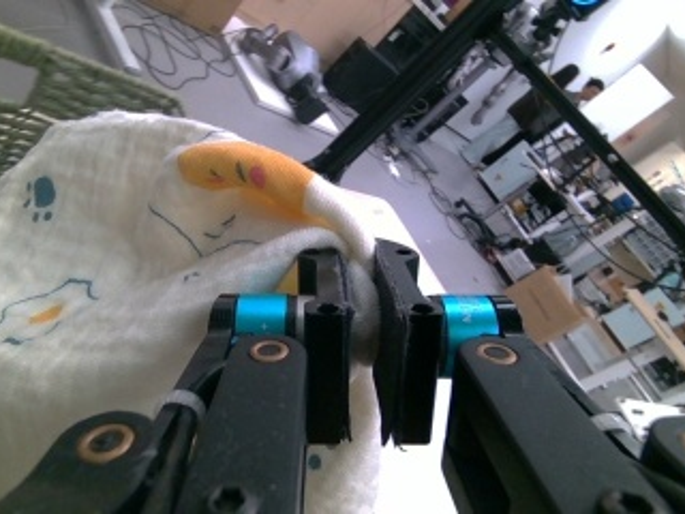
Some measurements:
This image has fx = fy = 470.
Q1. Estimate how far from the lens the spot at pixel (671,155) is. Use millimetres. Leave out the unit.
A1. 4513

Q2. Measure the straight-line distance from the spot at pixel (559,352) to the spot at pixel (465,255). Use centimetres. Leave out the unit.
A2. 108.5

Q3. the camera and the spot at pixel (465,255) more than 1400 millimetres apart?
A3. yes

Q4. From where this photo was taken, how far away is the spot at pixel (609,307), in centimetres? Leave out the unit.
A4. 435.1

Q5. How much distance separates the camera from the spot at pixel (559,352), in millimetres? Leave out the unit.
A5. 3646

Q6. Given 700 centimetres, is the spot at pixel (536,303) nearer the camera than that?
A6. yes

